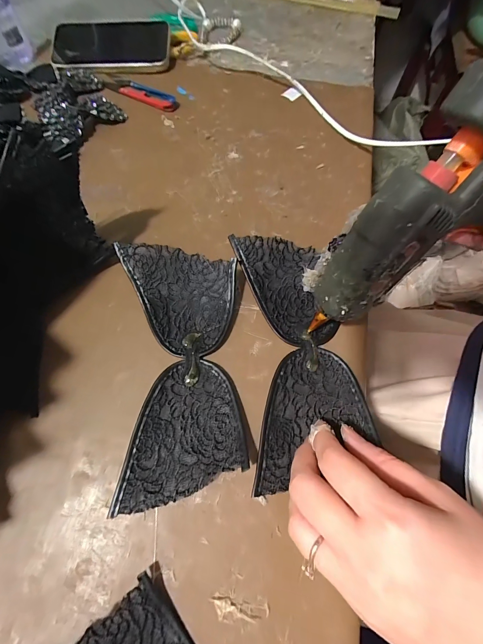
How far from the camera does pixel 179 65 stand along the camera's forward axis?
1.337 ft

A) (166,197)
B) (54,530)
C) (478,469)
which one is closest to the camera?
(54,530)

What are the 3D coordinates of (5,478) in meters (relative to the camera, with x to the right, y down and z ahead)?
(-0.168, 0.112, 0.210)

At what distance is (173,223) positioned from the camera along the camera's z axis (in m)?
0.302

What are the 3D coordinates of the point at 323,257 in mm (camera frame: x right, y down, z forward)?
(62, -49, 221)

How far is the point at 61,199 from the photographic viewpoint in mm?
223

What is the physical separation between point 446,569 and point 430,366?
0.244 m

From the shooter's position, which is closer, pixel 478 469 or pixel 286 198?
pixel 478 469

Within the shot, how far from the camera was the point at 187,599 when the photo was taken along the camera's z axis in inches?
7.25

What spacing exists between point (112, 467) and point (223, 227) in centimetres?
23.4

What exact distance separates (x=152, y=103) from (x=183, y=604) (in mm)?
492

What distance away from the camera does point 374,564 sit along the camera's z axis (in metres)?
0.130

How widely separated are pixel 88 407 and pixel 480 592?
0.816ft

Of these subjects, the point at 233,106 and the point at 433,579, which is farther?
the point at 233,106

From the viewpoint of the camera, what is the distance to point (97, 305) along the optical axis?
0.264 meters

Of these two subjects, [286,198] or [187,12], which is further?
[187,12]

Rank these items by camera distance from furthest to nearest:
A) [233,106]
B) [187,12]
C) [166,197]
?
[187,12], [233,106], [166,197]

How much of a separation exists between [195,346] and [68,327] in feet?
0.369

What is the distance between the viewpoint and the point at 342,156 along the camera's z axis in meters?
0.342

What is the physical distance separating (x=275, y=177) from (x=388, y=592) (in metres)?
0.342

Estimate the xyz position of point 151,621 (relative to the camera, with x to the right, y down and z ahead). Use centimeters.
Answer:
(-5.4, 18.0, 17.7)

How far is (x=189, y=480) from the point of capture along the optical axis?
202 millimetres

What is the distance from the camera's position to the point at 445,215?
17.3 cm
